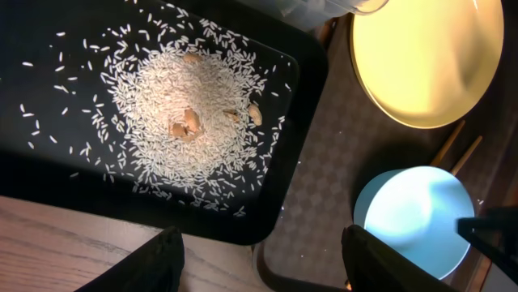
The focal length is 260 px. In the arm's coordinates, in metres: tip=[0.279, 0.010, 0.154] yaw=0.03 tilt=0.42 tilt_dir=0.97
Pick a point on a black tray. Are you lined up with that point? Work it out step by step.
Black tray: at (36, 182)
Spot straight below the gripper: (216, 161)
Error right in the image ~ -0.143 m
Error up in the image ~ -0.011 m
Image right, in the arm's axes = (cos(yaw), sin(yaw)) = (cos(0.03), sin(0.03)) = (1.000, 0.030)
Image up, in the arm's axes = (-sin(yaw), cos(yaw)) = (-0.030, 1.000)
Move = error right * image right + error up * image up = -0.143 * (1.000, 0.030) + (-0.011) * (-0.030, 1.000) = (-0.143, -0.015) m
New position = tip + move = (0.279, 0.010) + (-0.143, -0.015) = (0.136, -0.005) m
Length of the move = sqrt((-0.143)**2 + (-0.015)**2) = 0.144 m
Lined up (within 0.02 m)? 0.144 >= 0.02, so no
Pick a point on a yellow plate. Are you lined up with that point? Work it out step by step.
Yellow plate: at (426, 43)
Spot straight below the gripper: (216, 161)
Error right in the image ~ 0.228 m
Error up in the image ~ 0.126 m
Image right, in the arm's axes = (cos(yaw), sin(yaw)) = (cos(0.03), sin(0.03)) = (1.000, 0.030)
Image up, in the arm's axes = (-sin(yaw), cos(yaw)) = (-0.030, 1.000)
Move = error right * image right + error up * image up = 0.228 * (1.000, 0.030) + 0.126 * (-0.030, 1.000) = (0.224, 0.133) m
New position = tip + move = (0.279, 0.010) + (0.224, 0.133) = (0.503, 0.143) m
Length of the move = sqrt(0.224**2 + 0.133**2) = 0.261 m
Lined up (within 0.02 m)? 0.261 >= 0.02, so no
